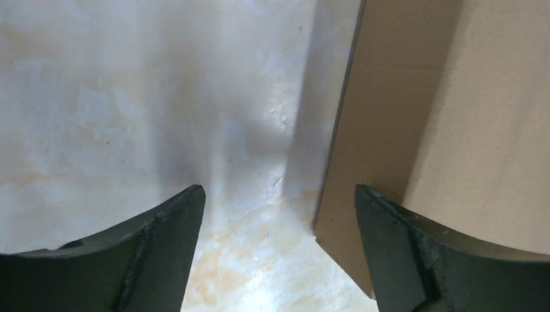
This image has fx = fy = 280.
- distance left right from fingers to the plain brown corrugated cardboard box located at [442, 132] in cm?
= 7.3 to the right
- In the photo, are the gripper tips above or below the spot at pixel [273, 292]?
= above
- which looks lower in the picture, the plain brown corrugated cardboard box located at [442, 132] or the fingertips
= the fingertips
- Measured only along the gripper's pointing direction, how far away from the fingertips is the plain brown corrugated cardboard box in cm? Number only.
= 0.7
